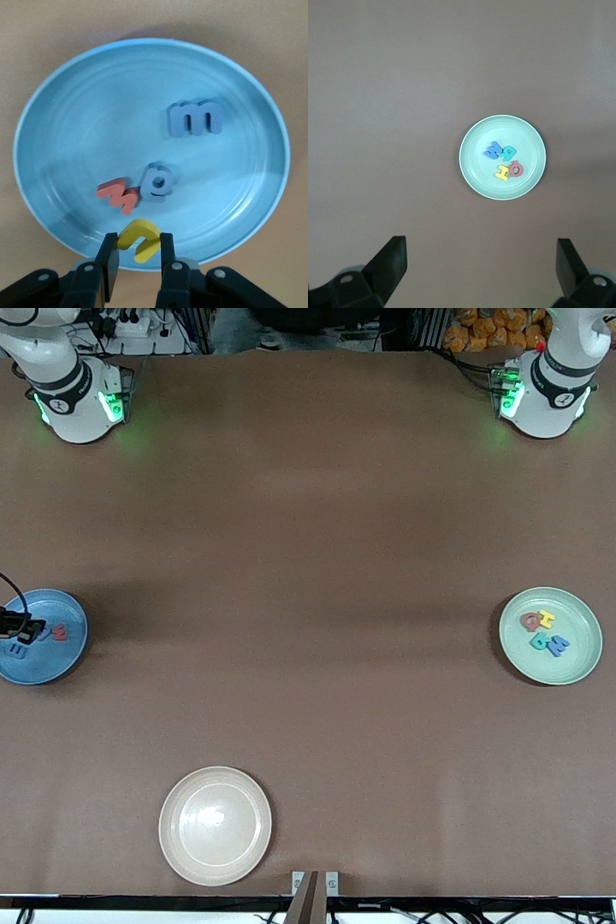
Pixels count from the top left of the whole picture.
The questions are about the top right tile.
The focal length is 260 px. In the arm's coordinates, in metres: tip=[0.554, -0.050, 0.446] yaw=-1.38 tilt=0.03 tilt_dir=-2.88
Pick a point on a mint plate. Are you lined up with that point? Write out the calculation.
Mint plate: pixel (477, 181)
Spot straight below the gripper: (493, 159)
Offset right in the image ≈ -0.040 m
Offset up in the image ≈ -0.054 m
Image right, in the arm's axes = (cos(yaw), sin(yaw)) = (cos(-1.38), sin(-1.38)) = (0.190, -0.982)
Image up, in the arm's axes = (-sin(yaw), cos(yaw)) = (0.982, 0.190)
Move = offset right × image right + offset up × image up = -0.040 × (0.190, -0.982) + (-0.054) × (0.982, 0.190) = (-0.061, 0.029) m
New position = tip + move = (0.554, -0.050) + (-0.061, 0.029) = (0.493, -0.021) m
Length of the move = √((-0.061)² + 0.029²) = 0.068 m
Lined up (within 0.02 m)? 0.068 ≥ 0.02, so no
